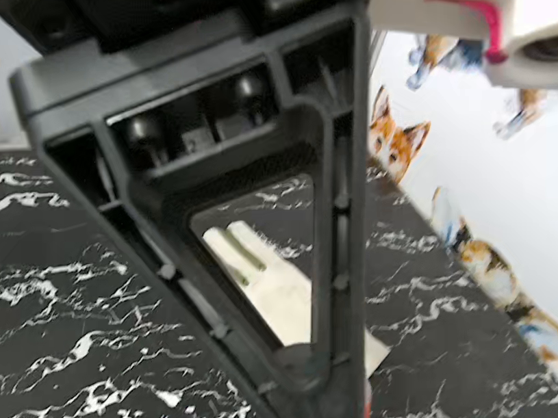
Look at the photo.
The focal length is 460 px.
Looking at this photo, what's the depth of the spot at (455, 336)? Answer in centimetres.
around 56.8 centimetres
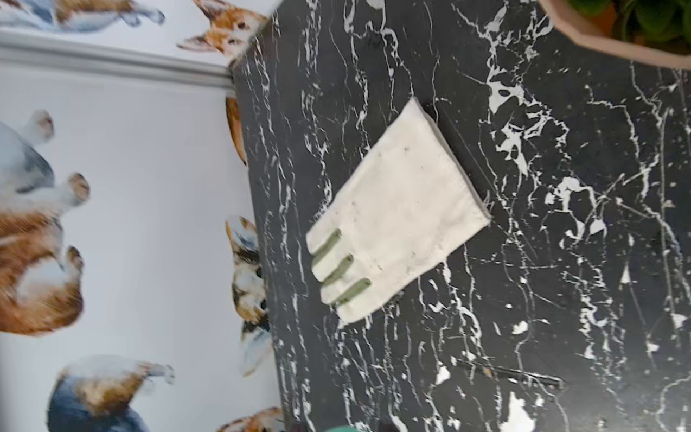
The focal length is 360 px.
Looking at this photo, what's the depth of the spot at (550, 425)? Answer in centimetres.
around 26.4 centimetres
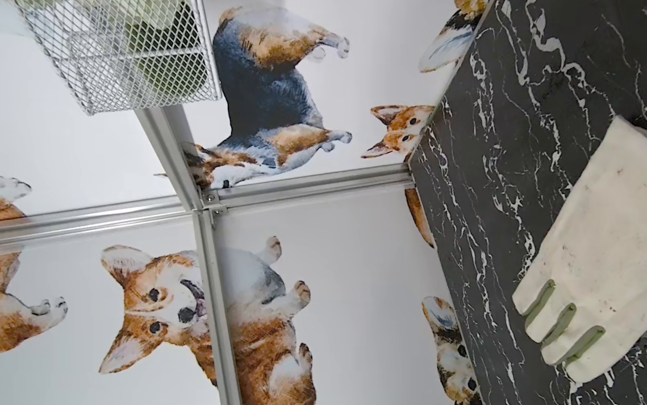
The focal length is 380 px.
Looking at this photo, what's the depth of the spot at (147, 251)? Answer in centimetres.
around 72.7 centimetres
